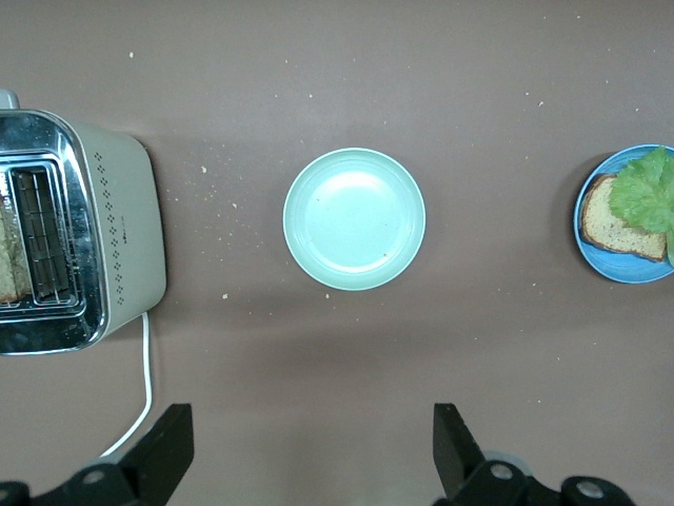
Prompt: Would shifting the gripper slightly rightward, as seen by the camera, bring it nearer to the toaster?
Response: no

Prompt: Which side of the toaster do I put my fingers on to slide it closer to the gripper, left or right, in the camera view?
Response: left

